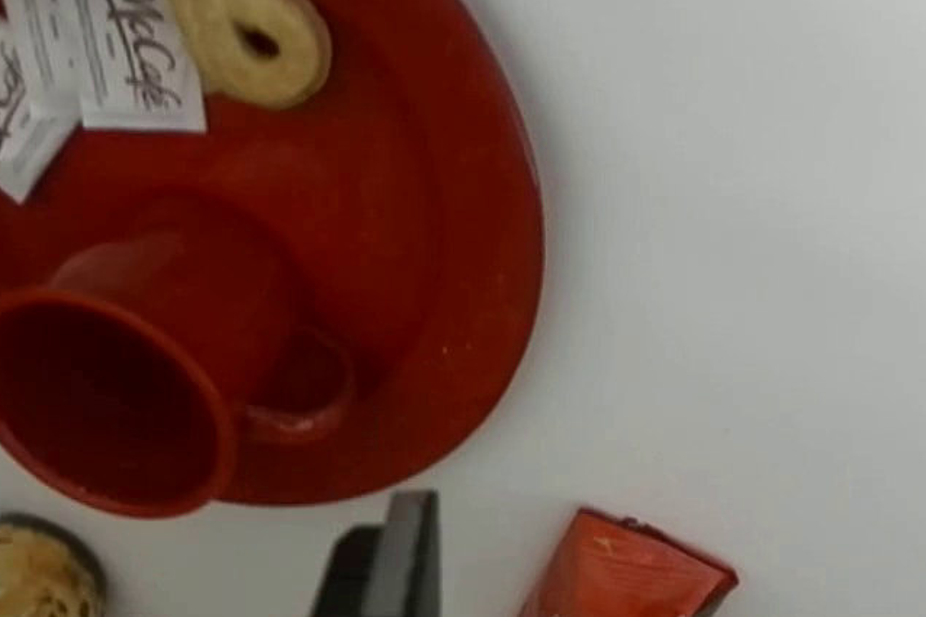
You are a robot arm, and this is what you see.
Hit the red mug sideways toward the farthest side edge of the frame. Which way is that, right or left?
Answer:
right
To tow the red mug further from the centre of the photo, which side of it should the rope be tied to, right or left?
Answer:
left
